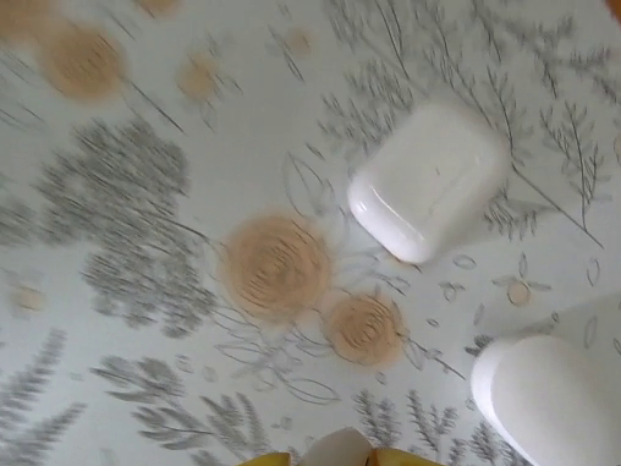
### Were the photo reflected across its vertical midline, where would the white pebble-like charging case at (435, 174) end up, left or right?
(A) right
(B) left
(B) left

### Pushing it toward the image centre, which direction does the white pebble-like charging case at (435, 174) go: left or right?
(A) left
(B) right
(A) left

